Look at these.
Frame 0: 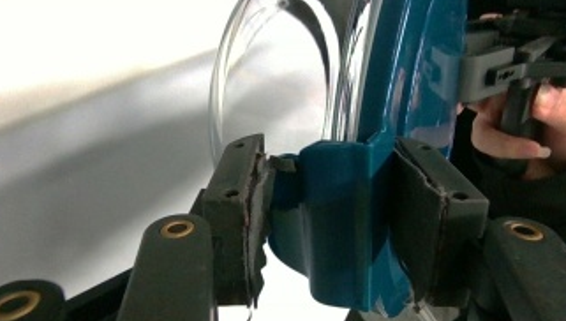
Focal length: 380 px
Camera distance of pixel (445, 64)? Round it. Approximately 0.17 m.
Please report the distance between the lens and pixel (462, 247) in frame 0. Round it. Approximately 0.07 m.
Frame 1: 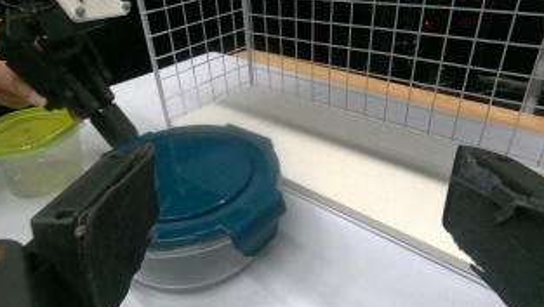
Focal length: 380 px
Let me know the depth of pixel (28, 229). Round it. Approximately 0.33 m.
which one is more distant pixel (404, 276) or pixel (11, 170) Pixel (11, 170).
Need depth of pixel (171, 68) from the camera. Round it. Approximately 0.70 m.
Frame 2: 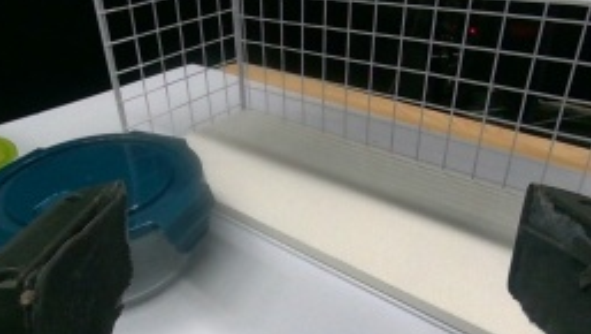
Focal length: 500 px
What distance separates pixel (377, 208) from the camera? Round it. Approximately 0.38 m.
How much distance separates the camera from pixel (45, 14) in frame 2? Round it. Approximately 1.15 m.
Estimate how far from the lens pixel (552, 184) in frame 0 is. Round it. Approximately 0.28 m.
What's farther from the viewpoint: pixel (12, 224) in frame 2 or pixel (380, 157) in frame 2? Pixel (380, 157) in frame 2.
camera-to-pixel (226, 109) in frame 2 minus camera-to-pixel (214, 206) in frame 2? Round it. Approximately 0.20 m.
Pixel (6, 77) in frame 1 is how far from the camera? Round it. Approximately 0.30 m.
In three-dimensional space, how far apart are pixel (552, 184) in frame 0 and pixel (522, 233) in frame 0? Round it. Approximately 0.27 m.
